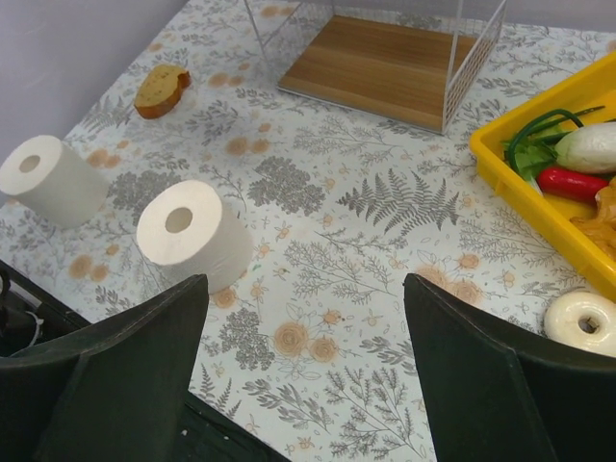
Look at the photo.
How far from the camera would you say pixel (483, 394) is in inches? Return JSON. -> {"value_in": 3}
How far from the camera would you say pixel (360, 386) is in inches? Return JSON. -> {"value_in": 16}
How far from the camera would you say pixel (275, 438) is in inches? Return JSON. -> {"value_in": 16}
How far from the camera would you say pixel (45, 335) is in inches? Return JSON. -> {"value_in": 21}
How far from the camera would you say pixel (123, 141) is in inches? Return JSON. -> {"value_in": 27}
